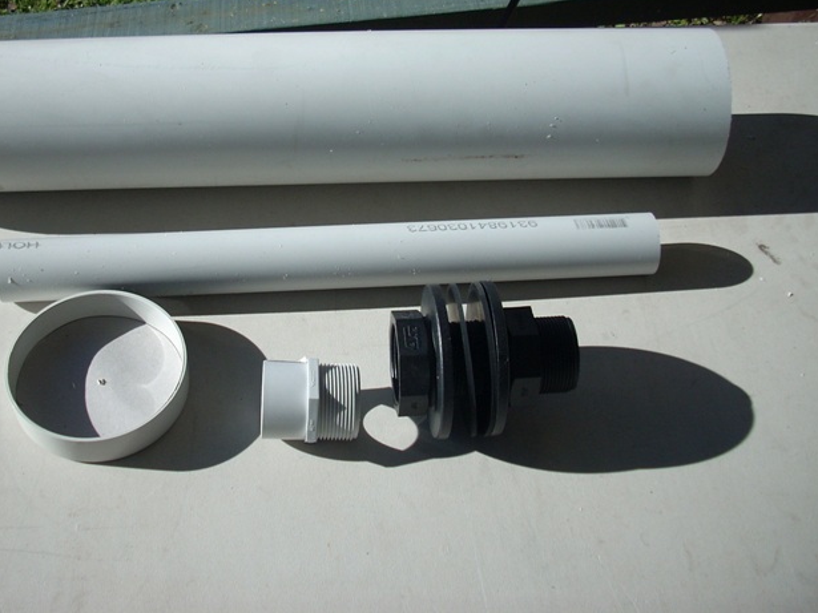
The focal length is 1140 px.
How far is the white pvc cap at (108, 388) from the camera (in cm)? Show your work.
Edges: (5, 376), (189, 378)
True size ≈ 11.8 cm
Size in pixels = √((189 − 5)² + (378 − 376)²) = 184 px
Depth = focal length × true size ÷ size in pixels = 1140 × 11.8 ÷ 184 = 73.1 cm
